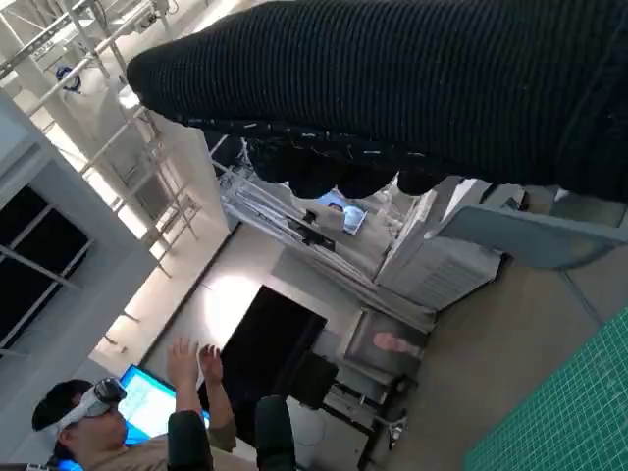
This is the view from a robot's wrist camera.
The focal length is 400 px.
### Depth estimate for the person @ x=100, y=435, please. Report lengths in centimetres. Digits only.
95.8

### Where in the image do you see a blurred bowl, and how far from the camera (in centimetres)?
No blurred bowl in this image.

